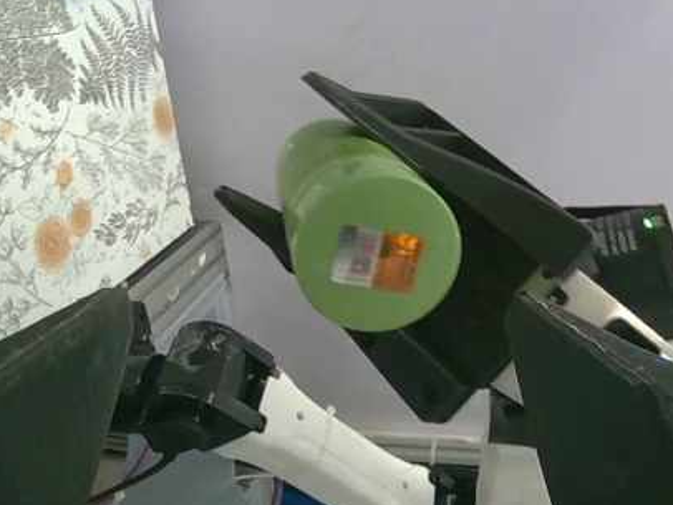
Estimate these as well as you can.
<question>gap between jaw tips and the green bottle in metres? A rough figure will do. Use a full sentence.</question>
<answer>The gap between the jaw tips and the green bottle is about 0.04 m.</answer>
